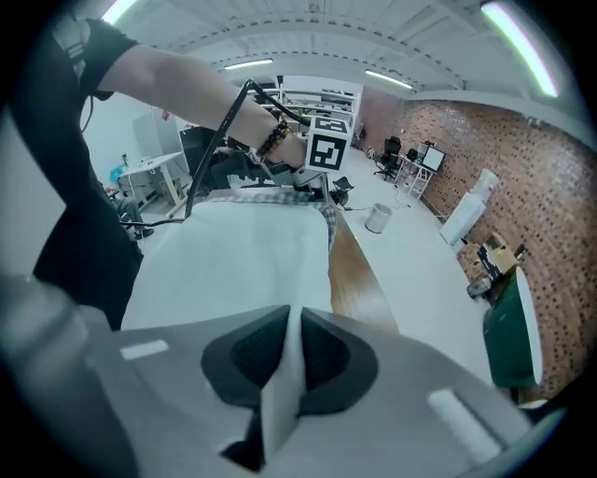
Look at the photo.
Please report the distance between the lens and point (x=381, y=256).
It's about 1.458 metres away.

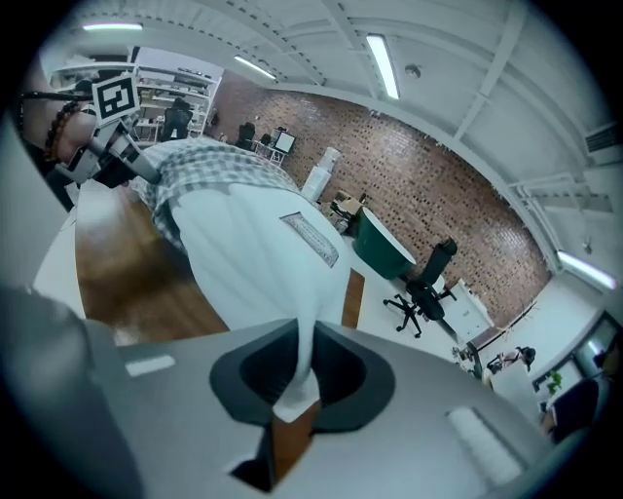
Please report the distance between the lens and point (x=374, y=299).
It's about 1.867 metres away.

